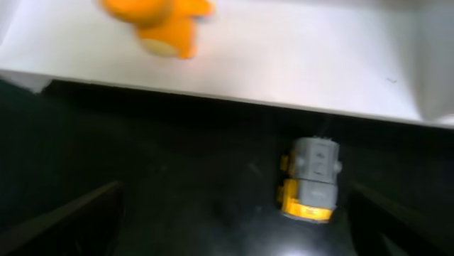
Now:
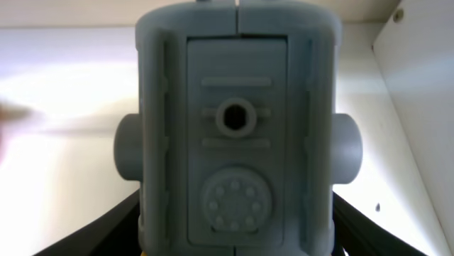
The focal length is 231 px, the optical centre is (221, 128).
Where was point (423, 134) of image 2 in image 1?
[418, 47]
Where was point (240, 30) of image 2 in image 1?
out of view
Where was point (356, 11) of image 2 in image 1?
out of view
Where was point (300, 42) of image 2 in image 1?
out of view
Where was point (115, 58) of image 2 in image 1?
out of view
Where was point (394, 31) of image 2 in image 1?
out of view
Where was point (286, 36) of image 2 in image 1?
out of view
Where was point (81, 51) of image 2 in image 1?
out of view
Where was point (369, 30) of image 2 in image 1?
out of view
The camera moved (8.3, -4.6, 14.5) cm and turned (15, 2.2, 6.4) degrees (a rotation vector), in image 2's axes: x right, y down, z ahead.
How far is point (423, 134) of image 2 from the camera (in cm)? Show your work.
Same point in image 1: (418, 47)
Lens distortion: small
Corrected for the turn = (418, 47) rotated by (-15, -2.2, -6.4) degrees = (386, 93)
Parallax in y = 93 - 134 = -41 px
Pixels from centre = 93 - 128 = -35 px
Depth = (focal length × move down - pixels from centre × move ahead) / parallax = (231 × (-4.6) - (-35) × 14.5) / (-41) = (-1062.6 - (-507.5)) / (-41) = -555.1 / (-41) = 13.5 cm
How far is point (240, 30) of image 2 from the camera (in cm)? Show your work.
Same point in image 1: out of view, so can't triangulate
Estimated depth ≈ 5.6 cm
